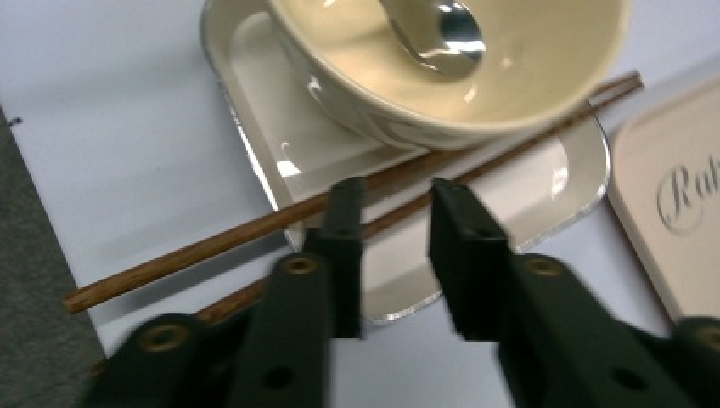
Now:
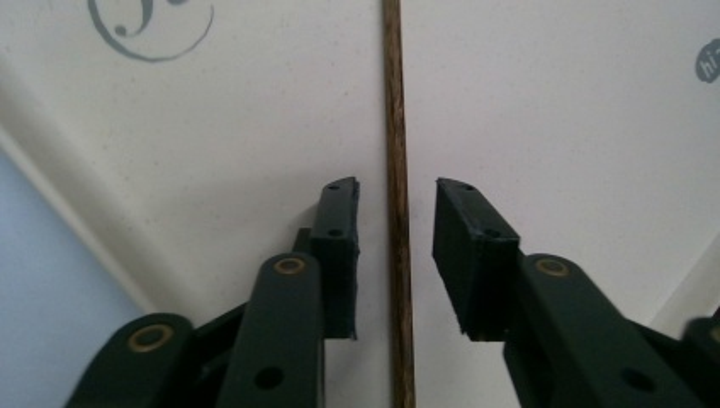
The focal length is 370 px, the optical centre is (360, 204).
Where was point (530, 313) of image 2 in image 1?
on the gripper
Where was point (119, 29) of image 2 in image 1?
[670, 218]
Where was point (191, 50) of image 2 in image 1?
[695, 228]
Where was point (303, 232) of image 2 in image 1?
on the gripper
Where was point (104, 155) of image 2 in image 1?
[666, 279]
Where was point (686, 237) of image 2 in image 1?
out of view
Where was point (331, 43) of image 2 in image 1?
out of view
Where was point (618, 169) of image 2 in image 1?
out of view
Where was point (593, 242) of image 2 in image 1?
out of view
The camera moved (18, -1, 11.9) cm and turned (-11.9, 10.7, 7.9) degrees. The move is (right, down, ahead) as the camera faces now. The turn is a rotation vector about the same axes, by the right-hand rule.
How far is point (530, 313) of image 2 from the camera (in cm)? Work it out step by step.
In image 1: it moves with the camera, so can't triangulate
Depth by eye ≈ 6.6 cm
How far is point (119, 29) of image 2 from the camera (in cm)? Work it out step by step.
In image 1: (670, 218)
Lens distortion: small
Corrected for the turn = (670, 218) rotated by (11.9, -10.7, -7.9) degrees = (567, 109)
Shift in x = 567 - 119 = 448 px
Pixels from centre = 567 - 360 = 207 px
Depth = (focal length × move right - pixels from centre × move ahead) / shift = (370 × 18 - 207 × 11.9) / 448 = (6660 - 2463.3) / 448 = 4196.7 / 448 = 9.4 cm
